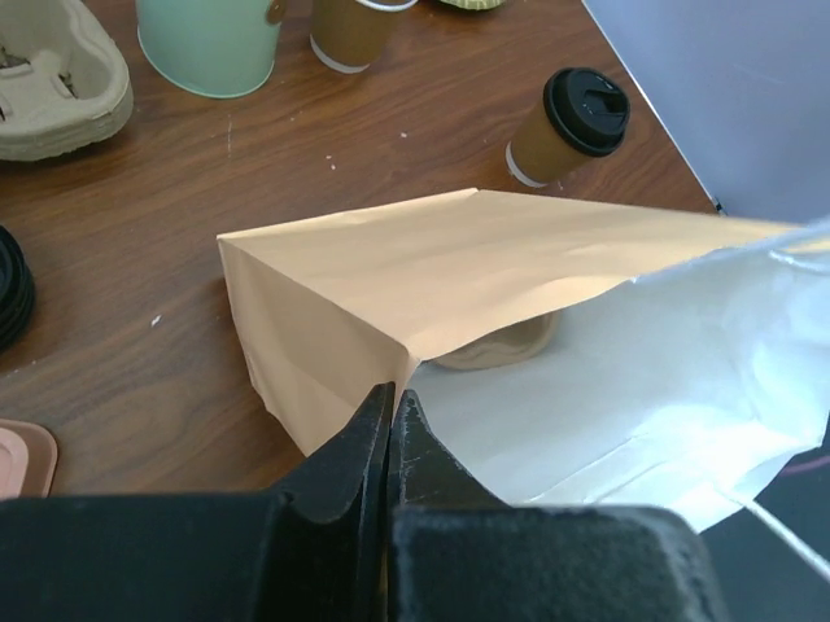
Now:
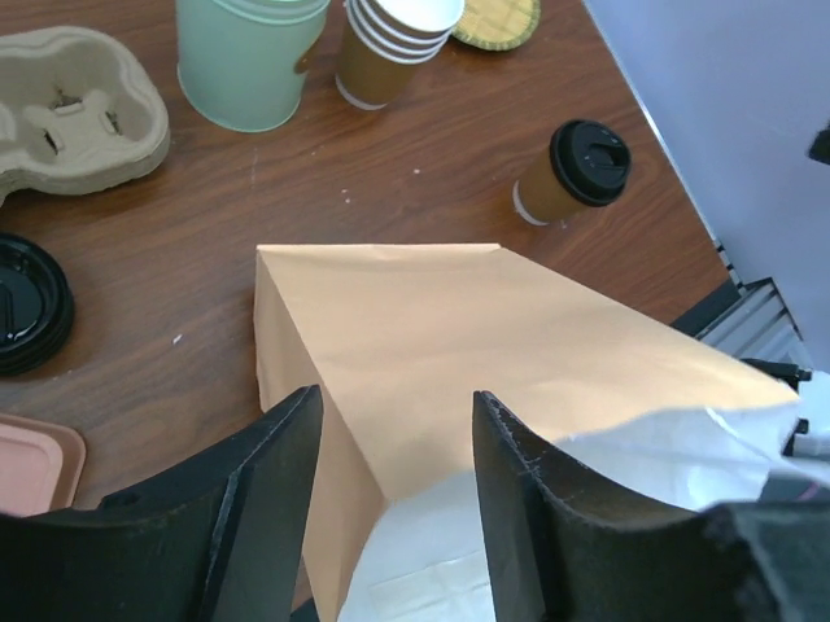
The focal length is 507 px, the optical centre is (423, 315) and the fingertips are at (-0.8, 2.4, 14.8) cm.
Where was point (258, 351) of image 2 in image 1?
[240, 333]
